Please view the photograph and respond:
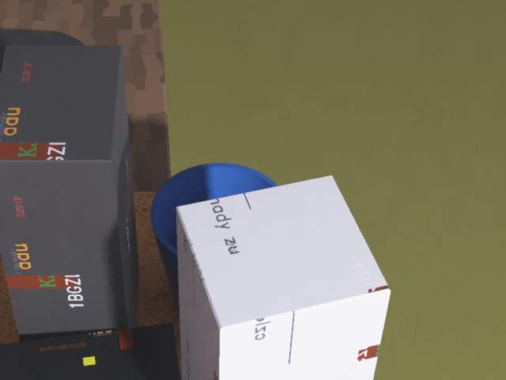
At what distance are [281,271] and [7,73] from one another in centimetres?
18.3

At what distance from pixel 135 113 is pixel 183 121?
104.8 cm

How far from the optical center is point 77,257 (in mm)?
511

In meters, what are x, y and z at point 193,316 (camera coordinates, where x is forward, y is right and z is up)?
(0.448, -0.026, -0.054)

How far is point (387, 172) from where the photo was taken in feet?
5.67

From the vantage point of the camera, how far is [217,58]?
1.92 m

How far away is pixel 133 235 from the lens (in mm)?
596

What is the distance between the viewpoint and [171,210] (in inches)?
23.81

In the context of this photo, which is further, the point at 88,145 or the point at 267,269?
the point at 88,145

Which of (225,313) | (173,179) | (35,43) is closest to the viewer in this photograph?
(225,313)

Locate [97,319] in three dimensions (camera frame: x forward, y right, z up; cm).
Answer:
(54.7, -8.2, -6.8)

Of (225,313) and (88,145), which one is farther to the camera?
(88,145)

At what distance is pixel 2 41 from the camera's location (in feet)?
2.60

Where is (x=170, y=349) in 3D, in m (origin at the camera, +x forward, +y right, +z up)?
(0.542, -0.043, -0.083)

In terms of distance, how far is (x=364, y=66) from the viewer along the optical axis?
6.301ft

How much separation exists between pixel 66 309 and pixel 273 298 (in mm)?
175

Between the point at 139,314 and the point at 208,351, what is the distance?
0.21 meters

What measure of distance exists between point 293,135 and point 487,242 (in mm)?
379

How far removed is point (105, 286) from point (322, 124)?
4.280ft

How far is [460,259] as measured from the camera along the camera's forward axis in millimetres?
1602

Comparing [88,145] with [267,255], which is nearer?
[267,255]

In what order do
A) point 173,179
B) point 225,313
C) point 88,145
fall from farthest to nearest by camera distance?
point 173,179, point 88,145, point 225,313

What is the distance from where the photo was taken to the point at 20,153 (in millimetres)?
465
